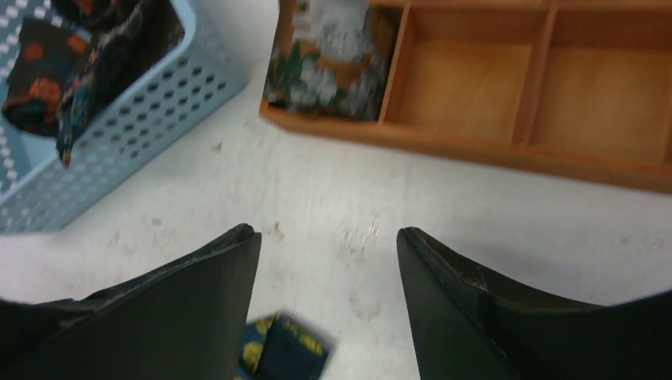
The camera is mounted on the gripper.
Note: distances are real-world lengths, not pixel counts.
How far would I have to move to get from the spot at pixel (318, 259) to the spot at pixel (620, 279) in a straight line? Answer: I'd say 0.197 meters.
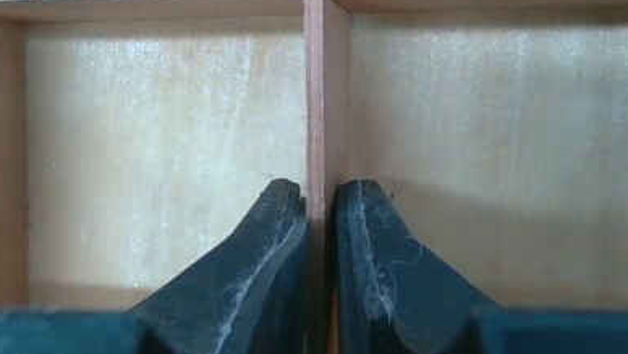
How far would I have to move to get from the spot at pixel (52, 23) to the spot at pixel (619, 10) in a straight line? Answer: I'd say 0.135 meters.
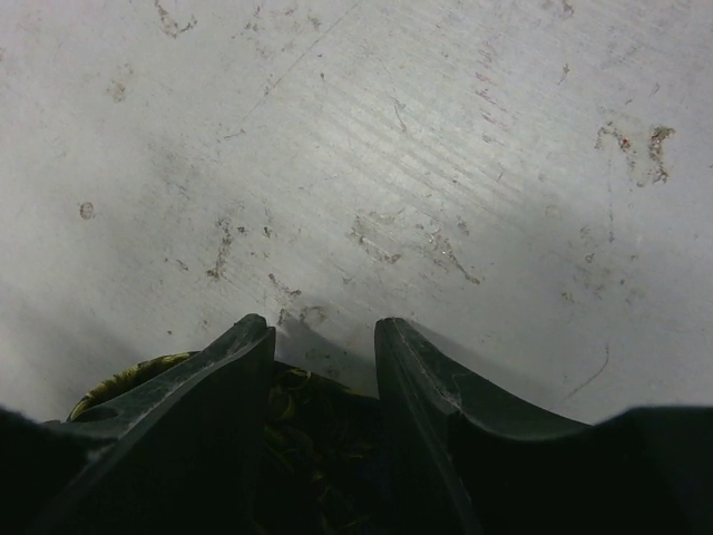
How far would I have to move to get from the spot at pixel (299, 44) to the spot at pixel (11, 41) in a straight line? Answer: I'd say 0.126 meters.
